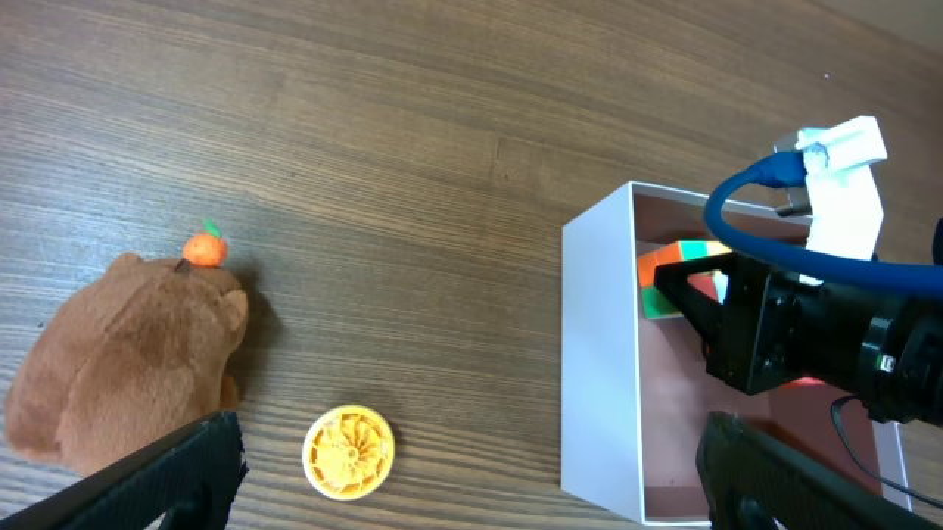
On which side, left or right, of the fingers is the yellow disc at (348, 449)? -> left
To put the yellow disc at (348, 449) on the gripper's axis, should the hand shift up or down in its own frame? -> down
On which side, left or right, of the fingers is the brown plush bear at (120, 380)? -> left
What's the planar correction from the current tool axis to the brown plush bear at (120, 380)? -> 0.148 meters left, 0.059 meters down
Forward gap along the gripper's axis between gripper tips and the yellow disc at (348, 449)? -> 0.126 meters
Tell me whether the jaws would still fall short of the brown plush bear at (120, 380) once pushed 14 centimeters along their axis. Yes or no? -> no
